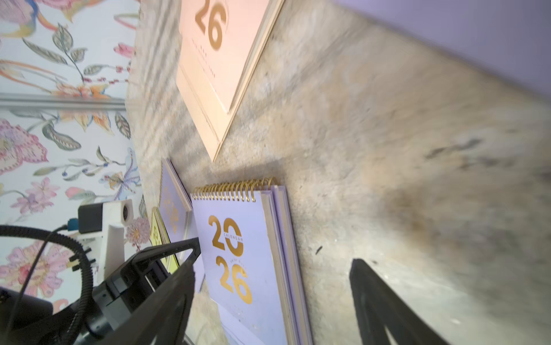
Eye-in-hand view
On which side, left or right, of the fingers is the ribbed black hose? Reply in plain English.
Looks like left.
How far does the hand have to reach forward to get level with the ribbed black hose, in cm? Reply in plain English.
About 9.1 centimetres along the axis.
